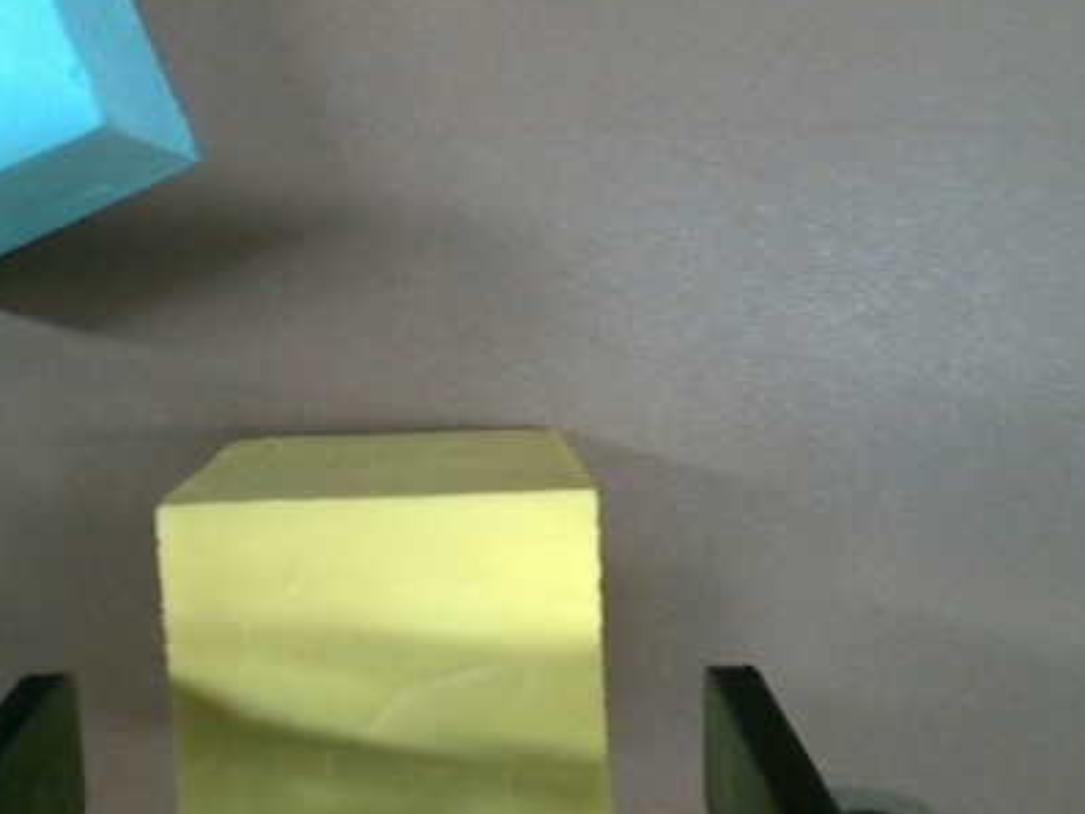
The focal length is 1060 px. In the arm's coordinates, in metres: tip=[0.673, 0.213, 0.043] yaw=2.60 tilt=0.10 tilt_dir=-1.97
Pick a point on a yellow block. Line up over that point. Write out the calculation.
Yellow block: pixel (390, 692)
Where the gripper would land: (393, 683)
Offset right in the image ≈ 0.001 m
Offset up in the image ≈ 0.003 m
Image right, in the arm's axes = (cos(yaw), sin(yaw)) = (cos(2.60), sin(2.60)) = (-0.857, 0.516)
Image up, in the arm's axes = (-sin(yaw), cos(yaw)) = (-0.516, -0.857)
Move = offset right × image right + offset up × image up = 0.001 × (-0.857, 0.516) + 0.003 × (-0.516, -0.857) = (-0.002, -0.002) m
Goal = tip + move = (0.673, 0.213) + (-0.002, -0.002) = (0.671, 0.211) m
Distance to move = √((-0.002)² + (-0.002)²) = 0.003 m
Already lined up (within 0.02 m)? 0.003 < 0.02, so yes
